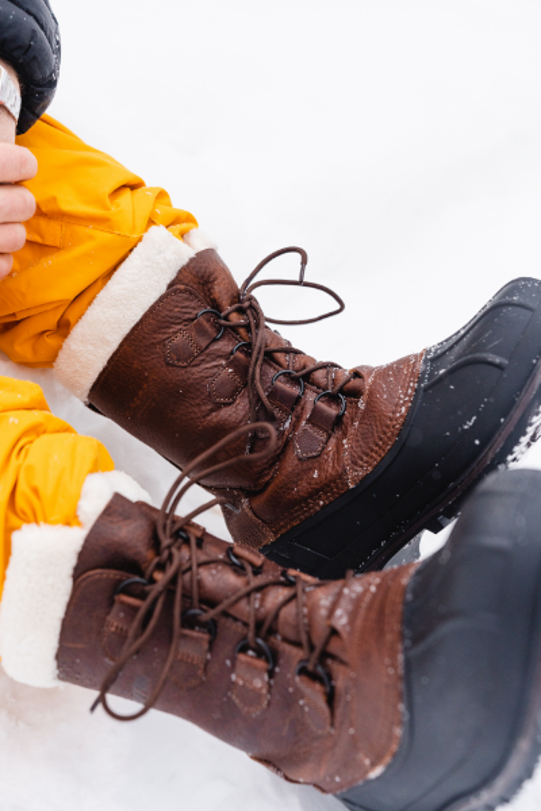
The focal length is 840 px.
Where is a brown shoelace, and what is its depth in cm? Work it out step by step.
Pixel: (206, 618)
Edge pixels: (141, 715), (238, 429)
Apparent span = sqrt((238 - 141)^2 + (715 - 429)^2) = 302 px
True span: about 19.7 cm
Distance = focal length * true span / apparent span = 840 * 19.7 / 302 = 54.8 cm
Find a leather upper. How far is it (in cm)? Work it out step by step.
Pixel: (236, 673)
Edge pixels: (76, 584), (401, 714)
Apparent span = sqrt((401 - 76)^2 + (714 - 584)^2) = 350 px
True span: about 22.4 cm
Distance = focal length * true span / apparent span = 840 * 22.4 / 350 = 53.8 cm
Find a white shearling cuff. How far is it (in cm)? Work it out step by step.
Pixel: (123, 306)
Edge pixels: (61, 383), (194, 229)
Apparent span = sqrt((194 - 61)^2 + (383 - 229)^2) = 203 px
True span: about 15.5 cm
Distance = focal length * true span / apparent span = 840 * 15.5 / 203 = 64.1 cm
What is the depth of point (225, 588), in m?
0.555
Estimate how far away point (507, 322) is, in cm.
62.3
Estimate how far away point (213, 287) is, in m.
0.659
